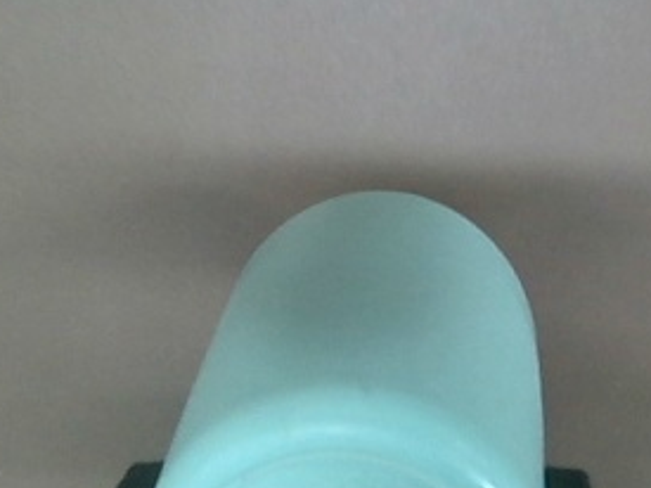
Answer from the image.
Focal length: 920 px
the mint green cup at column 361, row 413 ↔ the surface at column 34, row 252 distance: 16 cm
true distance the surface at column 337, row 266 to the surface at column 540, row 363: 10 cm
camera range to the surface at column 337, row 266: 17 cm
